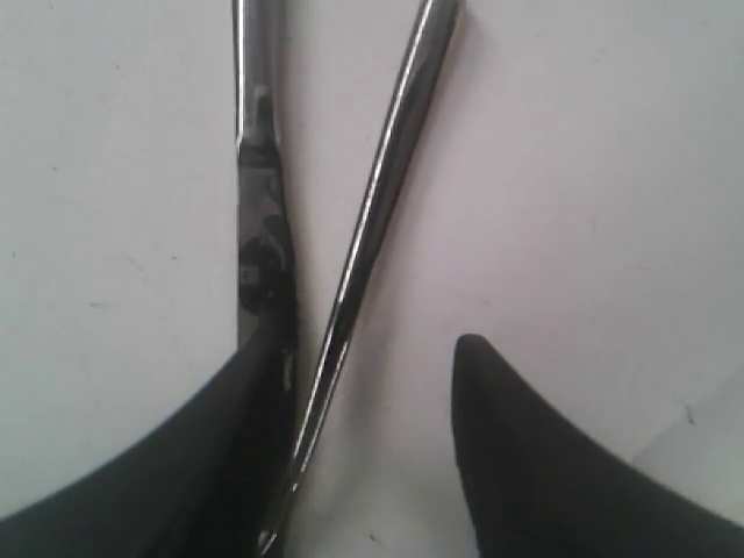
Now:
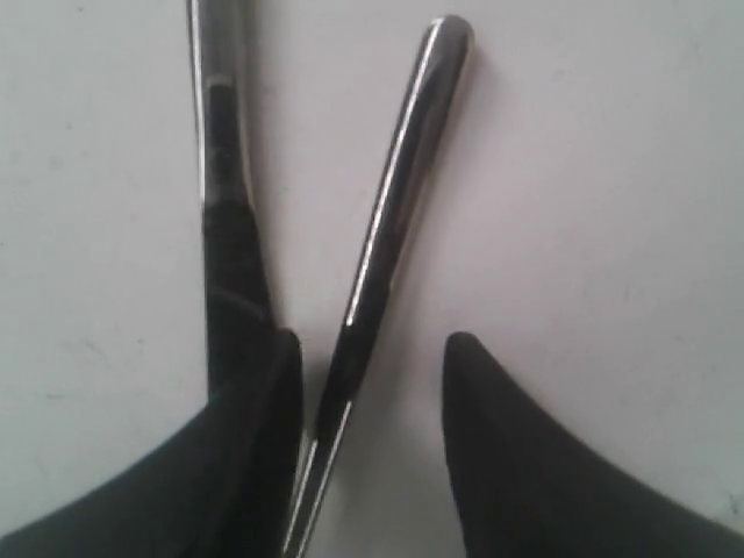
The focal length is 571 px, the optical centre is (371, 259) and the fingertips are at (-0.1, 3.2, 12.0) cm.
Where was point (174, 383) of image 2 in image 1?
[207, 297]
